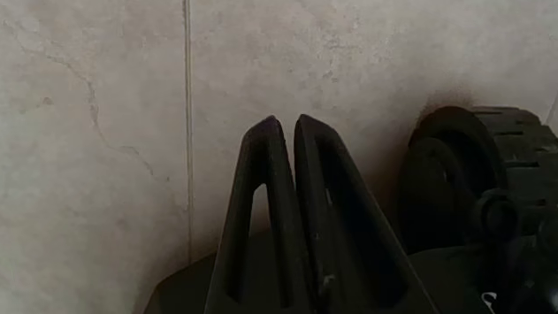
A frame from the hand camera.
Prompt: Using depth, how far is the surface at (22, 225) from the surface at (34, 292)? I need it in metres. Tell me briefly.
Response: Measured in 3D, the distance from the surface at (22, 225) to the surface at (34, 292) is 0.075m.

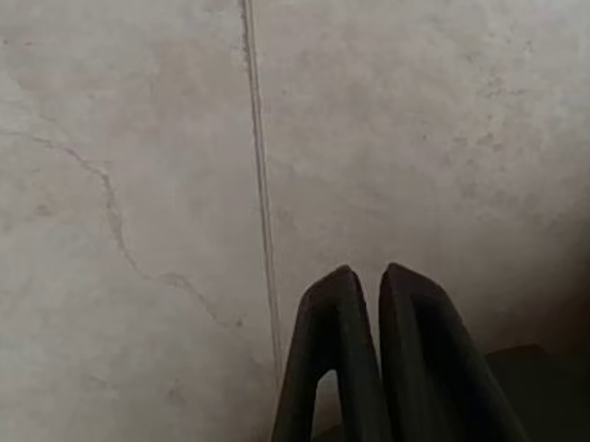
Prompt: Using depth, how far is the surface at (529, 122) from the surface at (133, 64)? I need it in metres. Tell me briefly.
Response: Measured in 3D, the distance from the surface at (529, 122) to the surface at (133, 64) is 0.166m.

